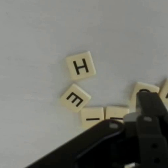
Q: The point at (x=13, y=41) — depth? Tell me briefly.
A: Its depth is about 18 cm.
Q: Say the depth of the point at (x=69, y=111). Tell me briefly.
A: It's about 20 cm away.
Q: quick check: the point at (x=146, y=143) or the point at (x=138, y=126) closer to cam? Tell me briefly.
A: The point at (x=146, y=143) is in front.
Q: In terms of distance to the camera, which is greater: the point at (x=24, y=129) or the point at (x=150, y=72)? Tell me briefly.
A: The more distant is the point at (x=24, y=129).
